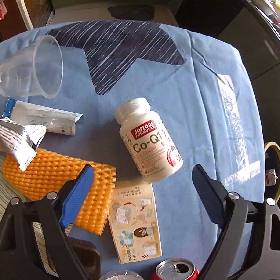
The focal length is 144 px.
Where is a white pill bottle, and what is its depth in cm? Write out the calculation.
Pixel: (149, 140)
Endpoints: (127, 102), (167, 177)
Apparent span = √((167 − 127)² + (177 − 102)²) = 85 px
True span ≈ 8.3 cm
Depth = focal length × true span / apparent span = 144 × 8.3 / 85 = 14.1 cm
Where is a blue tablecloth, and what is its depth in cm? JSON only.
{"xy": [203, 97], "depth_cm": 21.1}
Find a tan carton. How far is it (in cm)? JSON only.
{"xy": [136, 219], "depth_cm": 14.2}
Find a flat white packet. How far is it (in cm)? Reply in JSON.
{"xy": [46, 118], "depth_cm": 13.2}
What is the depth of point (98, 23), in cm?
17.3
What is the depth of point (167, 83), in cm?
20.0
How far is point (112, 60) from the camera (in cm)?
18.7
